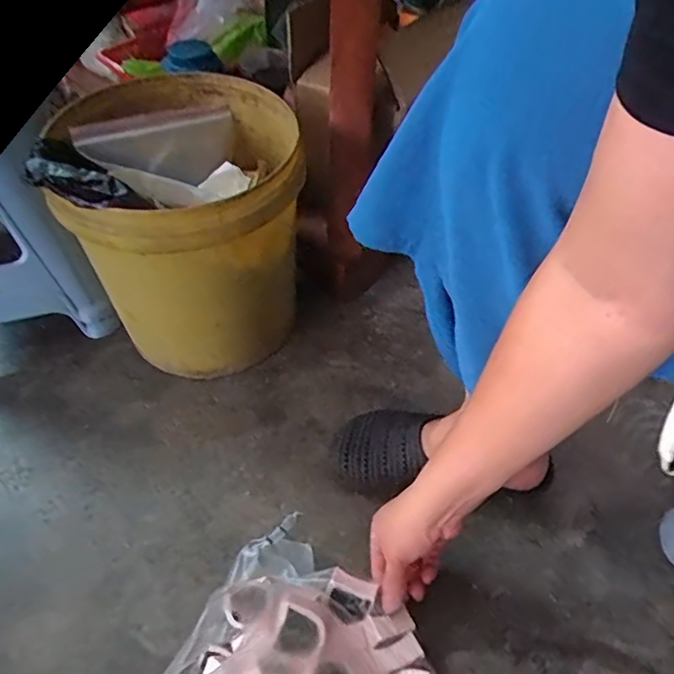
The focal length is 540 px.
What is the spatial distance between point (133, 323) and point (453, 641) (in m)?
0.500

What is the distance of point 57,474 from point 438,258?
1.638ft

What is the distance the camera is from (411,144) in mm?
445

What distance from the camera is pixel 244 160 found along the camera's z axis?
72.0 centimetres

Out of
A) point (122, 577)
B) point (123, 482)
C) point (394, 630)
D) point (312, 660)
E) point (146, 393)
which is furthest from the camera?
point (146, 393)

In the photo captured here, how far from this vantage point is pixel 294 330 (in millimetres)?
765

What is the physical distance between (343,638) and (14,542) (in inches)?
14.69

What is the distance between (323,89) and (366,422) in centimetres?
42.1

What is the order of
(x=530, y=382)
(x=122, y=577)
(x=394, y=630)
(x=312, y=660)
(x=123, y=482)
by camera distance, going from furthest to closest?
(x=123, y=482) → (x=122, y=577) → (x=394, y=630) → (x=312, y=660) → (x=530, y=382)

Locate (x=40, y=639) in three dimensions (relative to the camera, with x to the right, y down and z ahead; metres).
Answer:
(-0.288, 0.295, 0.529)

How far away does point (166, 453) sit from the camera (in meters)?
0.652

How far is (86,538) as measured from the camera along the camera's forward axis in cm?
58.9

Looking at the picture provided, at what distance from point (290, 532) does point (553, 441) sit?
31.6 centimetres

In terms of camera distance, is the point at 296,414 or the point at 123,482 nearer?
the point at 123,482

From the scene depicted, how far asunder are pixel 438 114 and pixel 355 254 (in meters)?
0.370

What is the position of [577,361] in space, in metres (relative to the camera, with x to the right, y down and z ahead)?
(0.158, 0.016, 0.357)

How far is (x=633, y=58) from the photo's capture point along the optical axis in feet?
0.849

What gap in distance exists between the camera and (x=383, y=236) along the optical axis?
528 mm

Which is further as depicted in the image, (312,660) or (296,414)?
(296,414)

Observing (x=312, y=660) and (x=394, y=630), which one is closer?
(x=312, y=660)

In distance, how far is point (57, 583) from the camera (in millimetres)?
567

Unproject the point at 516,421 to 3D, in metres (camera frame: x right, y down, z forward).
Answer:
(0.131, 0.062, 0.397)

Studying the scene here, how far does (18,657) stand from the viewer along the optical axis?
1.696ft
